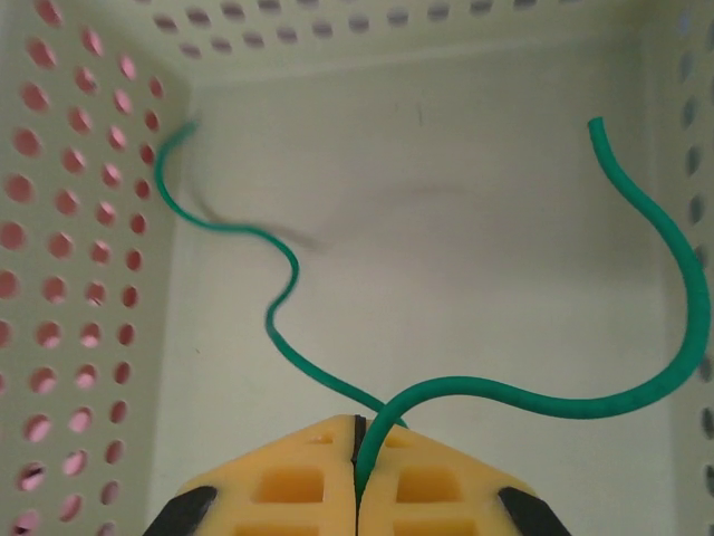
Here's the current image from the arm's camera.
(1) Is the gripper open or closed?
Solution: The gripper is closed.
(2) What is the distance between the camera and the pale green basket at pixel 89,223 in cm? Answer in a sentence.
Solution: That's 15.7 centimetres.
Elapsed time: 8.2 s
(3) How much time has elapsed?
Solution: 8.2 s have elapsed.
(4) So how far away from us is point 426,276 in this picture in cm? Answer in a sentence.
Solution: Point 426,276 sits about 16.3 centimetres away.
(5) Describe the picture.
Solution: A yellow gripper holds a wavy green cord over a pale basket with perforated sides.
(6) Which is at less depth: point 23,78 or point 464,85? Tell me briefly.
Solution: Going with point 23,78.
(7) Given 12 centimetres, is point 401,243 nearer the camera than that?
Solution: nope
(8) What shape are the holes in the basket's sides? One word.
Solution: Round
